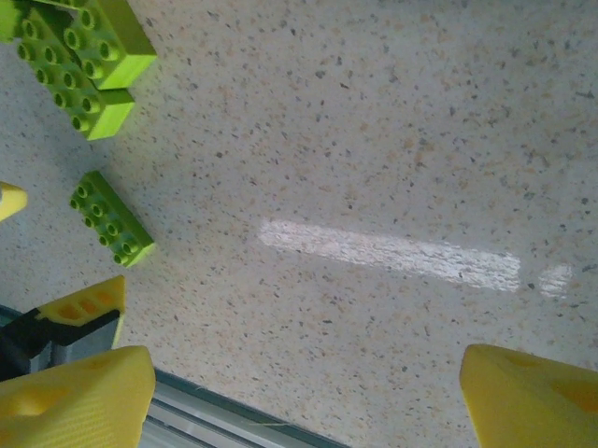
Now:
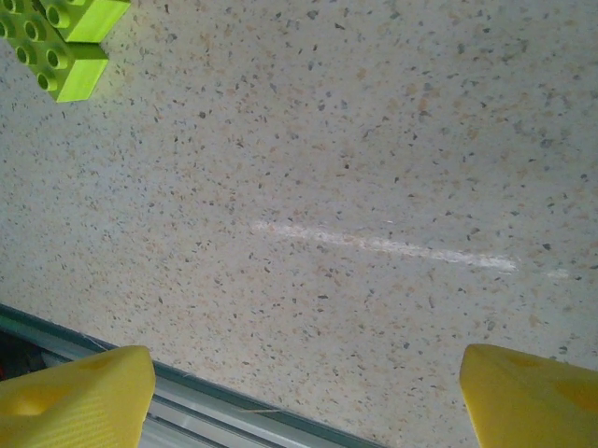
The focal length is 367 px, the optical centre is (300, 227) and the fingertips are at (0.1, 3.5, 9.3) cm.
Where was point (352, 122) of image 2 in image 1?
[355, 169]
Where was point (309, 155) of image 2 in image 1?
[316, 195]
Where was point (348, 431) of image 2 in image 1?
[350, 445]
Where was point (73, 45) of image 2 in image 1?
[104, 92]
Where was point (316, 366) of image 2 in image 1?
[320, 384]
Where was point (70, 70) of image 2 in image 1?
[101, 113]
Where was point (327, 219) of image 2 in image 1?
[332, 253]
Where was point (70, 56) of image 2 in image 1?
[102, 102]
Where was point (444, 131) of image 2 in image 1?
[437, 180]
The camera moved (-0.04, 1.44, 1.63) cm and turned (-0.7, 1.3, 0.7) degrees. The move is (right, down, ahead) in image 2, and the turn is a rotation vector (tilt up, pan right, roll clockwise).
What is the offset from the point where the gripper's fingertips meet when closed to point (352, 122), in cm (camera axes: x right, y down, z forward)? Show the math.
Match in image 1: (355, 169)
Lens distortion: small
With the camera's turn undone = (355, 169) rotated by (0.7, -1.3, -0.7) degrees = (346, 164)
Shift in y = 164 - 122 = 42 px
Pixels from centre = 164 - 227 = -63 px
Depth = (focal length * move down - pixels from centre * move ahead) / shift = (367 * 1.44 - (-63) * 1.63) / 42 = (528.48 - (-102.69)) / 42 = 631.17 / 42 = 15.0 cm
Right of the camera = (x - centre x) * depth / focal length = (352 - 300) * 15.0 / 367 = 2.1 cm
Down from the camera = (y - centre y) * depth / focal length = (122 - 227) * 15.0 / 367 = -4.3 cm
From the fingertips = (right, down, depth) - fingertips = (2.1, -4.3, 15.0) - (0.1, 3.5, 9.3) = (2.0, -7.8, 5.7) cm
Between the fingers? no
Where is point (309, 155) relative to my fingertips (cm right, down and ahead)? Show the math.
Match in image 1: (316, 195)
Lens distortion: small
With the camera's turn undone = (316, 195) rotated by (0.7, -1.3, -0.7) degrees = (307, 190)
Shift in y = 190 - 155 = 35 px
Pixels from centre = 190 - 227 = -37 px
Depth = (focal length * move down - pixels from centre * move ahead) / shift = (367 * 1.44 - (-37) * 1.63) / 35 = (528.48 - (-60.31)) / 35 = 588.79 / 35 = 16.8 cm
Right of the camera = (x - centre x) * depth / focal length = (309 - 300) * 16.8 / 367 = 0.4 cm
Down from the camera = (y - centre y) * depth / focal length = (155 - 227) * 16.8 / 367 = -3.3 cm
From the fingertips = (right, down, depth) - fingertips = (0.4, -3.3, 16.8) - (0.1, 3.5, 9.3) = (0.3, -6.8, 7.5) cm
Between the fingers? no
